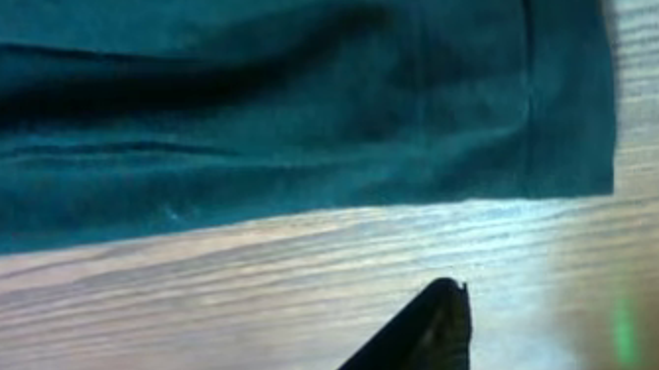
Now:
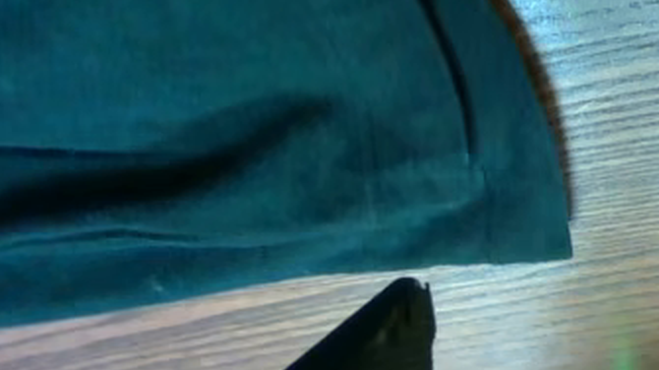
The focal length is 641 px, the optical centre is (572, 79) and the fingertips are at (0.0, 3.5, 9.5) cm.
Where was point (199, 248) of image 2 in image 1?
[234, 167]
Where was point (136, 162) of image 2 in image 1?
[170, 68]
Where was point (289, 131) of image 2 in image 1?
[340, 39]
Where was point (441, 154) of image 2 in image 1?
[499, 74]
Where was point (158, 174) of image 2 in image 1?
[194, 81]
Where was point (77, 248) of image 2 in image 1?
[90, 168]
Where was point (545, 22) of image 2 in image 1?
out of view
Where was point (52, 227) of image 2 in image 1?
[75, 130]
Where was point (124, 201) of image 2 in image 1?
[158, 108]
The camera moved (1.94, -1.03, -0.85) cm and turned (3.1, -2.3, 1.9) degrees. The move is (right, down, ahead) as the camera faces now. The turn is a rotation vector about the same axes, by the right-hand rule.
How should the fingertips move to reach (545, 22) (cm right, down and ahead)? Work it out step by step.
In image 1: out of view, so can't triangulate
Depth by eye ≈ 14.0 cm
Right of the camera = (x - centre x) · depth / focal length = (545 - 572) · 14.0 / 641 = -0.6 cm
Down from the camera = (y - centre y) · depth / focal length = (22 - 79) · 14.0 / 641 = -1.2 cm
From the fingertips = (right, down, depth) - fingertips = (-0.6, -1.2, 14.0) - (0.0, 3.5, 9.5) = (-0.6, -4.7, 4.5) cm
Is that point where the fingertips would close? no
